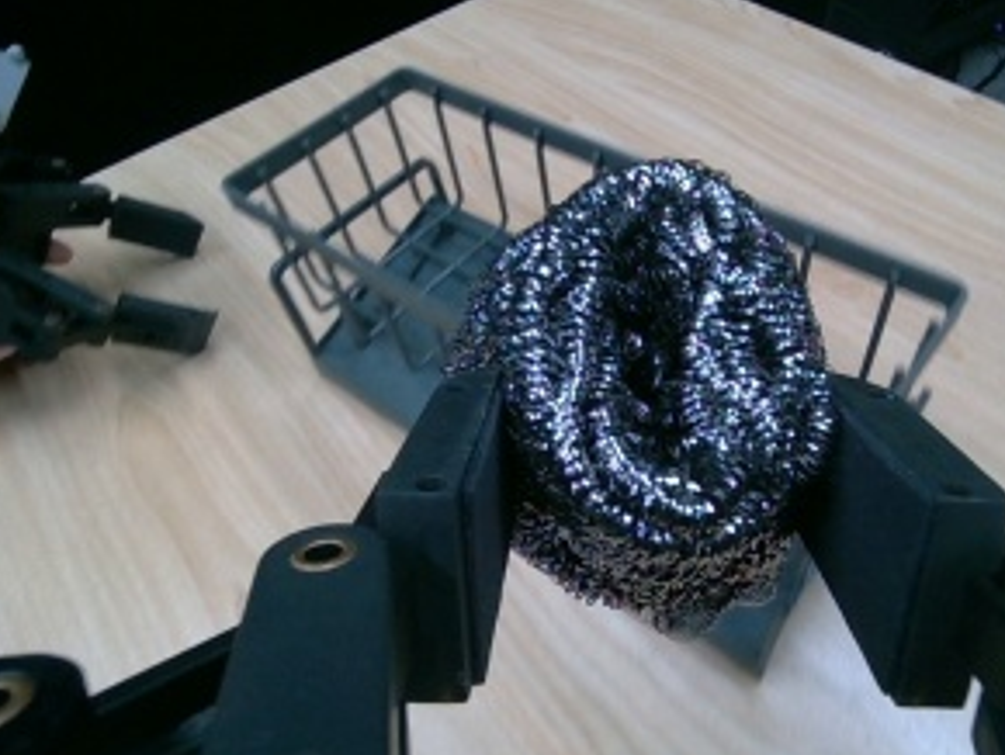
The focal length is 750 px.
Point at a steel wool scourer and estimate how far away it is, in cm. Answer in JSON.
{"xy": [653, 396], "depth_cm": 9.8}
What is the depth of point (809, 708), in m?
0.237
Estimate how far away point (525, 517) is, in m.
0.099
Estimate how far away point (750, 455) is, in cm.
8.9
